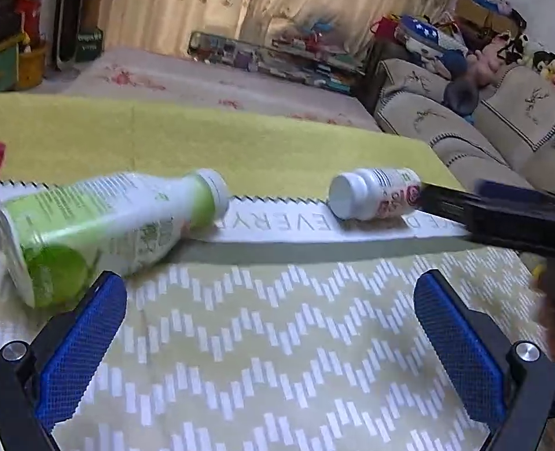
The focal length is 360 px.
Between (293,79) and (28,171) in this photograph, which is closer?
(28,171)

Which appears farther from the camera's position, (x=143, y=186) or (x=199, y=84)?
(x=199, y=84)

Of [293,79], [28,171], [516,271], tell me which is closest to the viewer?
[28,171]

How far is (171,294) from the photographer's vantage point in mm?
208

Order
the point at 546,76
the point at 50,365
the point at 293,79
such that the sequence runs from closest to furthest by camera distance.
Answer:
the point at 50,365 → the point at 546,76 → the point at 293,79

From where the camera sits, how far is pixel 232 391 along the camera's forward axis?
175mm

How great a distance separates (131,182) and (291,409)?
0.513ft

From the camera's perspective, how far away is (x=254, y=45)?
2391mm

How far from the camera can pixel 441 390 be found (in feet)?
0.68

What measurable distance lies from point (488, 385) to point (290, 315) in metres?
0.16

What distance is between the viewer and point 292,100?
2.07m

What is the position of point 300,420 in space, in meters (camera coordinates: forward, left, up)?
(0.172, -0.013, -0.106)

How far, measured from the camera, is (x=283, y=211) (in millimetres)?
303

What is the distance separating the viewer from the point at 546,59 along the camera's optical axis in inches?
63.50

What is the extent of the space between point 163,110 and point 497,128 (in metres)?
2.12

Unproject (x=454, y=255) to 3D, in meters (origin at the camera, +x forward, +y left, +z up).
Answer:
(0.331, -0.179, -0.035)

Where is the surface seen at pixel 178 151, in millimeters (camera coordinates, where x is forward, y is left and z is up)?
(307, 89, 65)

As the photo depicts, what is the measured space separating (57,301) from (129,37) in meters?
2.82

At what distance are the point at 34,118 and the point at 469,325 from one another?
349 millimetres

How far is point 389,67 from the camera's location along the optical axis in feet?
6.80

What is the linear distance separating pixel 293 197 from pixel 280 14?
8.883 feet

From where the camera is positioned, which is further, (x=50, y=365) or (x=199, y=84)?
(x=199, y=84)

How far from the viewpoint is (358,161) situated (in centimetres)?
39.4
